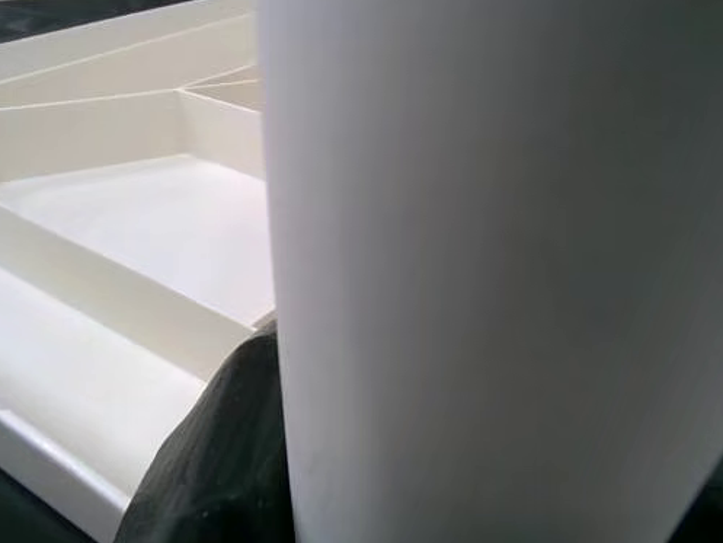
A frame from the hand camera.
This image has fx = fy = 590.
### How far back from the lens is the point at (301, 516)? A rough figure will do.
0.06m.

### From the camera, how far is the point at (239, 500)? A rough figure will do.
0.06m.

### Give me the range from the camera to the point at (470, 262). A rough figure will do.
0.05m.

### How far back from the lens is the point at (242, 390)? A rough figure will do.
0.07m.

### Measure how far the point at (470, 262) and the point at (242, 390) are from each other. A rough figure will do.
0.03m.

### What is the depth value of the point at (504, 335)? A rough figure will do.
0.05m.

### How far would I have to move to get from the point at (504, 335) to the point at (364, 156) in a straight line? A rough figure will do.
0.02m.

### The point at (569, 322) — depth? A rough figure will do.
0.05m.

